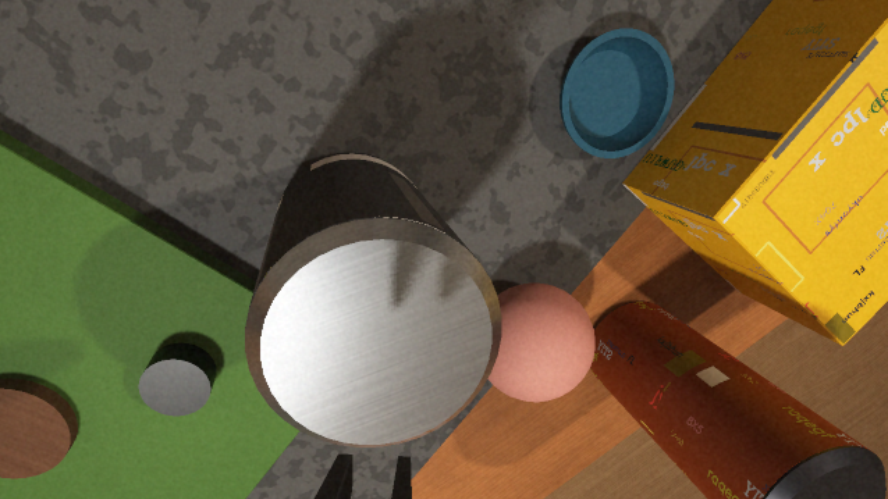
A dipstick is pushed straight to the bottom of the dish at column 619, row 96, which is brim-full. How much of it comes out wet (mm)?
About 12 millimetres.
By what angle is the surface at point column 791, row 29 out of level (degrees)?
About 90°.
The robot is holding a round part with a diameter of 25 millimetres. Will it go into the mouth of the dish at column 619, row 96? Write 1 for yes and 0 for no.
1
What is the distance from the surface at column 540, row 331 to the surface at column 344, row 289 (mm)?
About 122 millimetres.
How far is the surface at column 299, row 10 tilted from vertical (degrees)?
About 90°.
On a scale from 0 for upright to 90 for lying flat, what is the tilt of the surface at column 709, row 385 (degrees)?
About 0°.
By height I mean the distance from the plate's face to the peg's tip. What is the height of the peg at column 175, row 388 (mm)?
About 15 millimetres.
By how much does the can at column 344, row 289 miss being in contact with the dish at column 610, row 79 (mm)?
About 70 millimetres.
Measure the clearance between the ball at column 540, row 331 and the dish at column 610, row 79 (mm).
About 61 millimetres.
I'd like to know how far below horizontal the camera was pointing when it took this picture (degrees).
About 68°.
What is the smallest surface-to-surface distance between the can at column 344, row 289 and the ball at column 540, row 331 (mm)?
About 36 millimetres.
